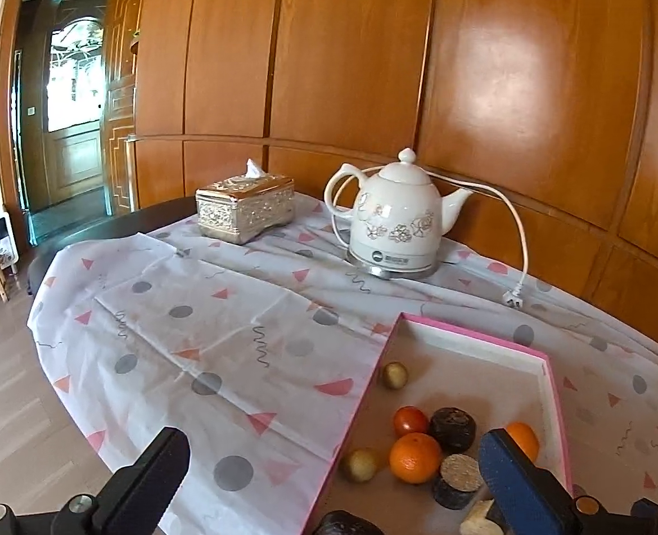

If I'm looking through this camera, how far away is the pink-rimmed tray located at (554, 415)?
Approximately 10.2 inches.
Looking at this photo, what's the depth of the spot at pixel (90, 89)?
Approximately 122.1 inches.
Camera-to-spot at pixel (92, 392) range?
Somewhere near 11.1 inches.
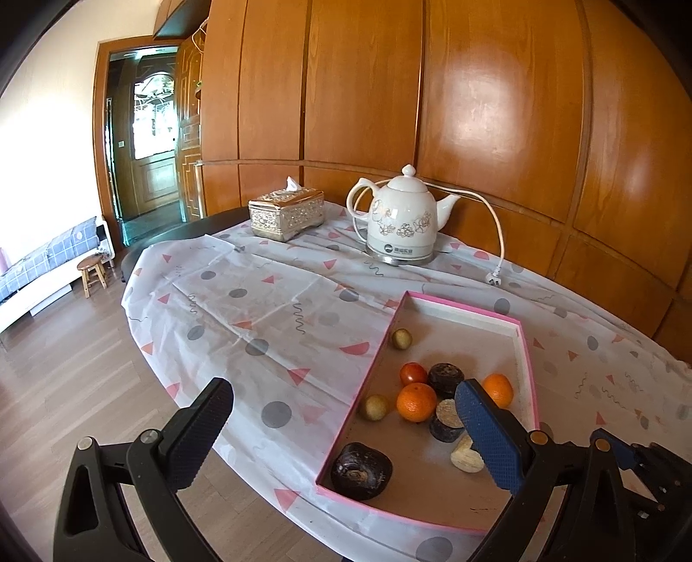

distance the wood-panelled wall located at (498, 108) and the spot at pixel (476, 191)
Looks like 8.2 inches.
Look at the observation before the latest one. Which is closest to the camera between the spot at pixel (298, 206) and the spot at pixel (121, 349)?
The spot at pixel (121, 349), by the look of it.
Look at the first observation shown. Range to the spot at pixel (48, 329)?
Its depth is about 13.8 inches.
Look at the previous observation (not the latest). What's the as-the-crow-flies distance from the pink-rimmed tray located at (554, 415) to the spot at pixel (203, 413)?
Best guess: 13.0 inches.
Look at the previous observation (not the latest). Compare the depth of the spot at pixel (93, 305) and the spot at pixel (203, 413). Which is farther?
The spot at pixel (93, 305) lies farther out.
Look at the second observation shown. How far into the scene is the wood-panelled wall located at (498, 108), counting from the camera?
I'd say 15.1 inches.
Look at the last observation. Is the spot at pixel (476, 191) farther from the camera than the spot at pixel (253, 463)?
yes
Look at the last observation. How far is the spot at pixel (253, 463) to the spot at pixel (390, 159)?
Just about 26.7 inches.
